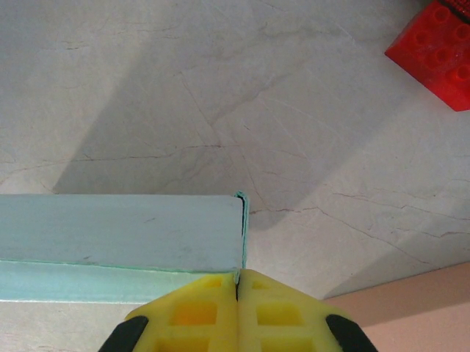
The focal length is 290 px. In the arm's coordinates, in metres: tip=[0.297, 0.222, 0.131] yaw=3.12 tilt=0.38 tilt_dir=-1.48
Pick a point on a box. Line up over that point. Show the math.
Box: pixel (125, 231)
Spot straight below the gripper: (242, 213)
Error right in the picture: about -0.037 m
Error up in the picture: about 0.016 m, after correcting for the viewing angle (in raw pixels, the point is below the landing spot)
Picture right, in the arm's axes = (cos(yaw), sin(yaw)) = (cos(3.12), sin(3.12)) = (-1.000, 0.022)
Picture up, in the arm's axes = (-sin(yaw), cos(yaw)) = (-0.022, -1.000)
Move = error right * picture right + error up * picture up = -0.037 * (-1.000, 0.022) + 0.016 * (-0.022, -1.000) = (0.037, -0.017) m
Target = tip + move = (0.297, 0.222) + (0.037, -0.017) = (0.334, 0.205) m
Distance to move = sqrt(0.037^2 + (-0.017)^2) = 0.041 m
Lined up before moving (within 0.02 m)? 0.041 >= 0.02, so no
